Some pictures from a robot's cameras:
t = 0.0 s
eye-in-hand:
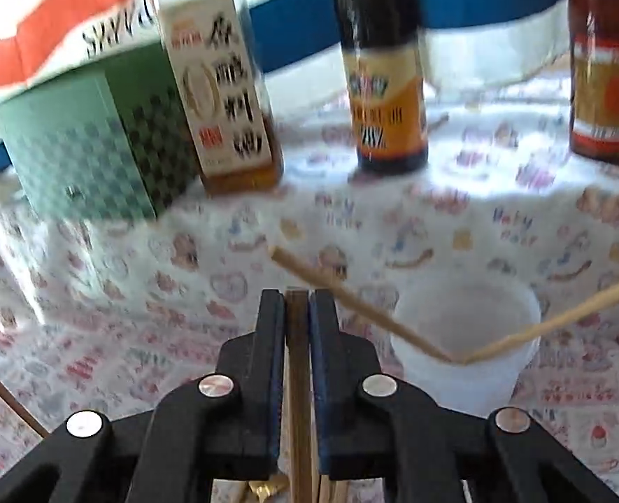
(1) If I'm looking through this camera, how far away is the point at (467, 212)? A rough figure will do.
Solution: 29cm.
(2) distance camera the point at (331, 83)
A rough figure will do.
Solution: 36cm.
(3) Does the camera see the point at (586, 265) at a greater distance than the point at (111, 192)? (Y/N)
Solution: N.
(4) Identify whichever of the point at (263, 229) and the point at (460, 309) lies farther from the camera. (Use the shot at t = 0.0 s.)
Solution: The point at (263, 229).
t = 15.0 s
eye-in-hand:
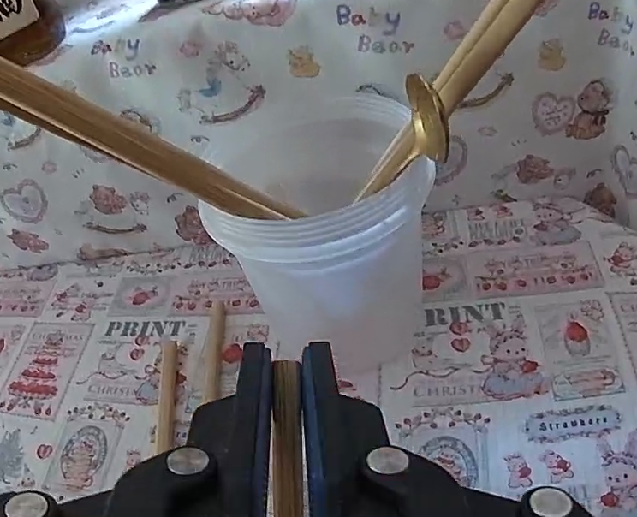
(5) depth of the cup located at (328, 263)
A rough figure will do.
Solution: 19cm.
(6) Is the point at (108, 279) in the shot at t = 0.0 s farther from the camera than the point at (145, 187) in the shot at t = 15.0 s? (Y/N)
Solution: Y.
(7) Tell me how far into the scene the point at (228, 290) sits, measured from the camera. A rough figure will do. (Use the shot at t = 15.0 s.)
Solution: 31cm.
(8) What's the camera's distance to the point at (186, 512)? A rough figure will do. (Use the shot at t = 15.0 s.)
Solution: 7cm.
